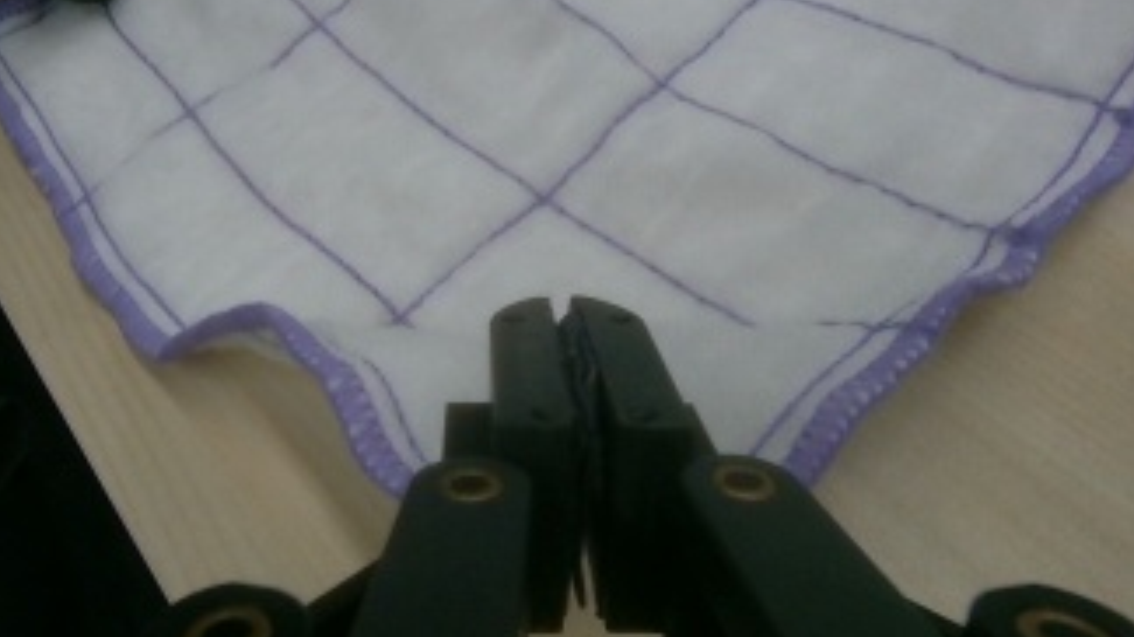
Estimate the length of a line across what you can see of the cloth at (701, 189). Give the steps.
Real size ~ 25.3 cm
Edges: (47, 189), (1100, 189)
Size in the image = 1100 - 47 = 1053 px
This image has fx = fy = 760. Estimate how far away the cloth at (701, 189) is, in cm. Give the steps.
Depth = focal length * real size / size in the image = 760 * 25.3 / 1053 = 18.3 cm
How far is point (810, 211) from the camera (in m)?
0.166
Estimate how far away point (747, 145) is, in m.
0.177
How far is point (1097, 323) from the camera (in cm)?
14.5
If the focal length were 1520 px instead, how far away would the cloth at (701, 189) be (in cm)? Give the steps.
Depth = focal length * real size / size in the image = 1520 * 25.3 / 1053 = 36.5 cm
